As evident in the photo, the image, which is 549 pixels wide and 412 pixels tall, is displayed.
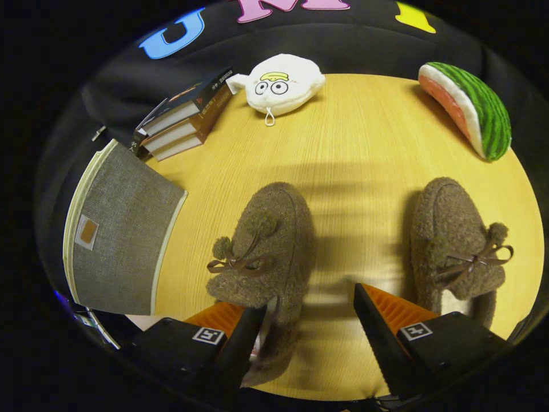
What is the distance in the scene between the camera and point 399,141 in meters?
0.23

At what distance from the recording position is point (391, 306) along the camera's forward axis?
85 mm

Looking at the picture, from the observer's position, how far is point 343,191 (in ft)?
0.73

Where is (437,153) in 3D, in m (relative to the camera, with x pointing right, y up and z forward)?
(0.242, 0.099, 0.195)

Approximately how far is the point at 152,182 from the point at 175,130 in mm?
162

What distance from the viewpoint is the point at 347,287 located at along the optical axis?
6.43 inches

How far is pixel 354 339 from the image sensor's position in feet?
0.42

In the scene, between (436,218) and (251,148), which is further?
(251,148)

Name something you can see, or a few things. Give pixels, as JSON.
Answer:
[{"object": "storage box", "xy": [123, 244]}]

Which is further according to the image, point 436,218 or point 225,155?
point 225,155

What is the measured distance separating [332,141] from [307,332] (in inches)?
11.88

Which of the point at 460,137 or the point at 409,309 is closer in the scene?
the point at 409,309

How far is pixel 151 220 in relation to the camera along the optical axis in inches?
9.89

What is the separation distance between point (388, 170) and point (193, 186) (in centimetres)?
32.3

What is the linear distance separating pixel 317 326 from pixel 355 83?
0.58 metres

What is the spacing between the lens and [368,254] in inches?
6.82

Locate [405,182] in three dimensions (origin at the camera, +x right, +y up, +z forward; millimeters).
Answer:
(165, 38, 196)

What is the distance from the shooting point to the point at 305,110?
13.27 inches
